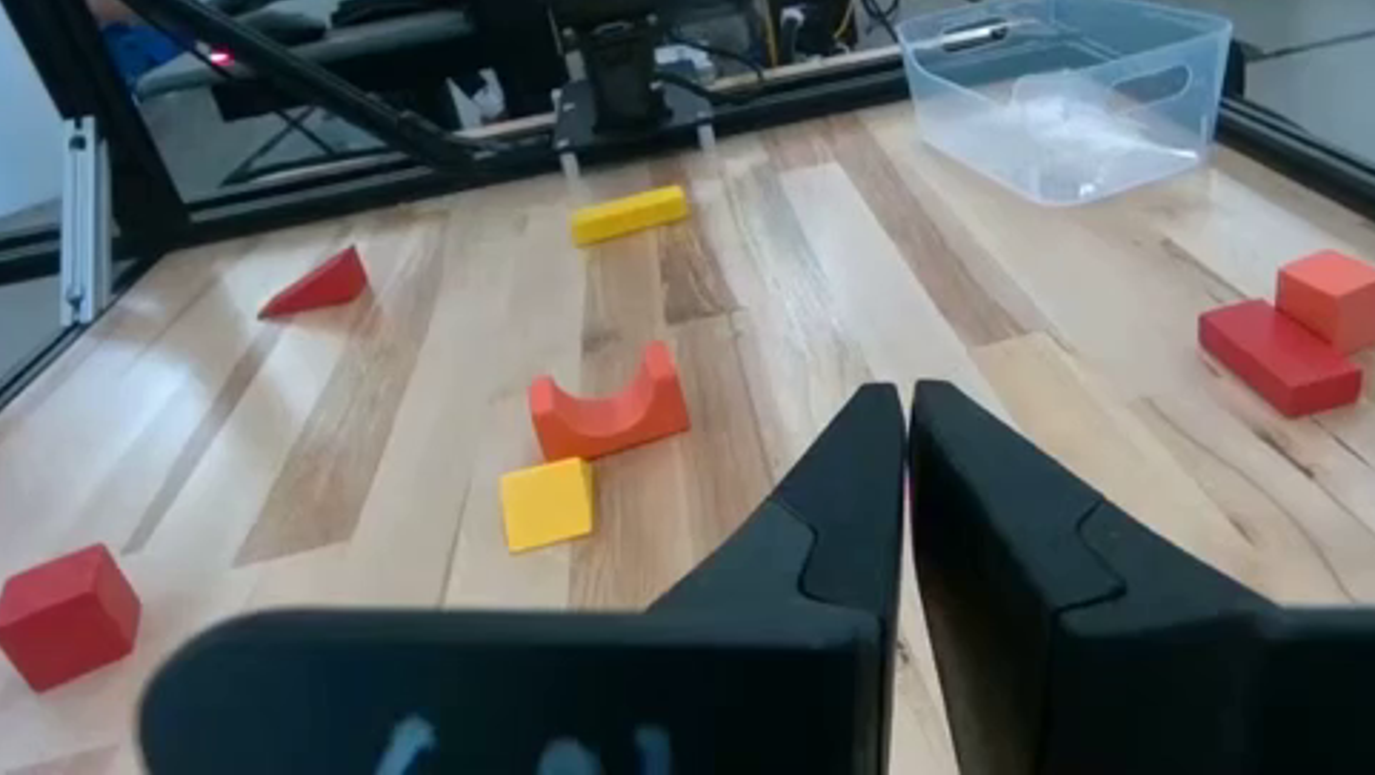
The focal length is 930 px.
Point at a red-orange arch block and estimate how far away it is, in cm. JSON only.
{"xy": [587, 427], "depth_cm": 38.4}
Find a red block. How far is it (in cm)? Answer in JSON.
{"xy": [67, 613], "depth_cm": 30.7}
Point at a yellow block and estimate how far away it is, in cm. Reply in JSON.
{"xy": [550, 516], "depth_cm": 34.7}
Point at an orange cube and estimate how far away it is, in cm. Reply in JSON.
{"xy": [1330, 287], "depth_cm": 36.9}
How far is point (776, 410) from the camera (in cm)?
40.0
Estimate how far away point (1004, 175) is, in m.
0.58
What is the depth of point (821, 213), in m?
0.59
